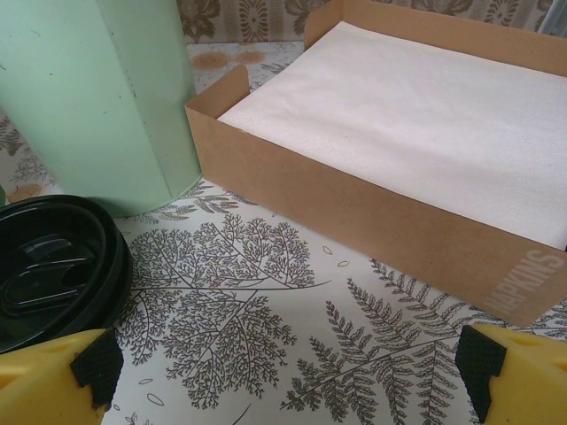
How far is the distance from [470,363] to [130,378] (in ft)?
0.462

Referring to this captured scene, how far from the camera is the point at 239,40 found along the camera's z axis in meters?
0.415

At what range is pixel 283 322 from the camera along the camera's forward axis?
0.564ft

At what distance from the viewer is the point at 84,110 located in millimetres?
161

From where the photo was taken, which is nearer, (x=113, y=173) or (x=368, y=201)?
(x=368, y=201)

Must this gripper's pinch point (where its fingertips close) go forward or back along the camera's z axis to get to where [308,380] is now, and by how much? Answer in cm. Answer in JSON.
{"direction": "forward", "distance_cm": 6.1}

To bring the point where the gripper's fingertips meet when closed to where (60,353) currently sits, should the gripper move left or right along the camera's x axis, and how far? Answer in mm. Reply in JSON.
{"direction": "left", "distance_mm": 51}

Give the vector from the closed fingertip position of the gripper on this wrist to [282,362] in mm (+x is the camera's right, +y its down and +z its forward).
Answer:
(-3, 34, 66)

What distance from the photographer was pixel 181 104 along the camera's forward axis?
0.198m

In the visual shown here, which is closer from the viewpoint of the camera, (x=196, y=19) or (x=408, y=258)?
(x=408, y=258)

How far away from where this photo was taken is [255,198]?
0.717 feet

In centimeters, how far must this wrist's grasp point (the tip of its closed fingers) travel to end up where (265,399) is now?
7.4

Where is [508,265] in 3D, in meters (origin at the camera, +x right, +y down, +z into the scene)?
(0.094, 0.022, 0.144)

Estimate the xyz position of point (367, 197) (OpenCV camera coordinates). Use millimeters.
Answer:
(38, -7, 162)

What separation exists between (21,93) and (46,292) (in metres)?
0.092

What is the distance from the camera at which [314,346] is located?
16.4 cm

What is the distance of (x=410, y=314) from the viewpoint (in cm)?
17.4

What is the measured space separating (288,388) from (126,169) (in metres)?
0.142

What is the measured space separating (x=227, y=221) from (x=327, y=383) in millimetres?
108

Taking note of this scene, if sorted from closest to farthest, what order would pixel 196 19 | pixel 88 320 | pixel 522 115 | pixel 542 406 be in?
pixel 542 406 → pixel 88 320 → pixel 522 115 → pixel 196 19

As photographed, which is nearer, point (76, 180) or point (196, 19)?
point (76, 180)

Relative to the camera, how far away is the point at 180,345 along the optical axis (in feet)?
0.542

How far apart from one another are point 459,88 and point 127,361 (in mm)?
257

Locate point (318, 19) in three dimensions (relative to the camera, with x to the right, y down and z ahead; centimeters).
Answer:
(2.8, -16.4, 29.2)

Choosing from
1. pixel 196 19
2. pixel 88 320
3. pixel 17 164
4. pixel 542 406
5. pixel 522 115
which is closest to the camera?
pixel 542 406

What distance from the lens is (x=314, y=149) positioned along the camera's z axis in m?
0.199

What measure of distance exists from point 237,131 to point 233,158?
23 mm
